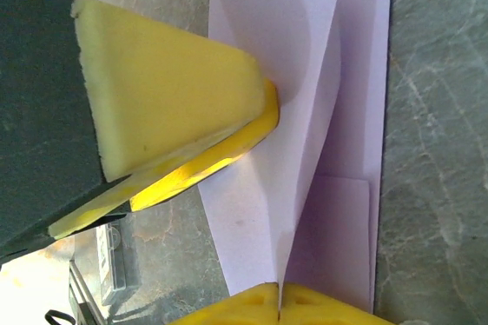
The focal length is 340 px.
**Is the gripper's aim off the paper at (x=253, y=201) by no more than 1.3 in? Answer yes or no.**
Yes.

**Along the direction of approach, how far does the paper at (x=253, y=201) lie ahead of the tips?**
Roughly 3.3 cm.

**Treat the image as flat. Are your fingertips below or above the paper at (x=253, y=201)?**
Below.

